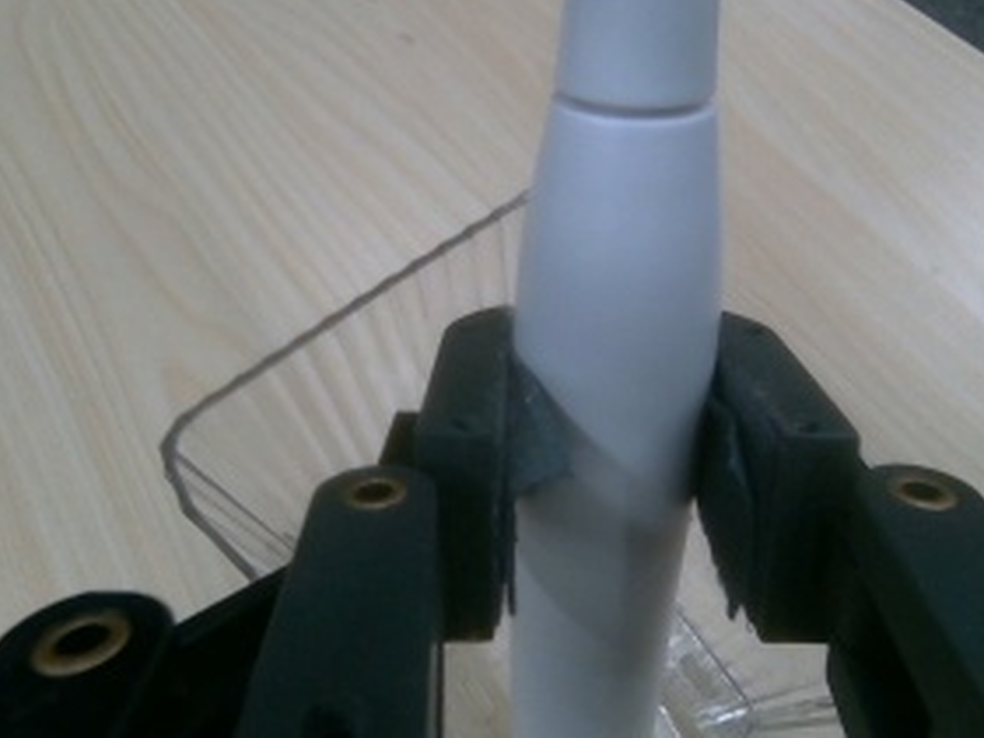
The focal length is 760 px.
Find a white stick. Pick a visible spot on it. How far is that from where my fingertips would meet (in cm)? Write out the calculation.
Where the fingertips would meet: pixel (591, 362), depth ≈ 11.2 cm
White stick: pixel (618, 292), depth ≈ 8.1 cm
Ahead = object depth − fingertip depth = 8.1 − 11.2 = -3.1 cm
Right of the fingertips ≈ 0.0 cm
Down from the fingertips ≈ -0.9 cm
Straight-line distance = √(ahead² + right² + down²) = √((-3.1)² + 0.0² + (-0.9)²) = 3.2 cm
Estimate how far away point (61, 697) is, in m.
0.052
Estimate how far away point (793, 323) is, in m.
0.257
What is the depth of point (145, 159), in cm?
29.3
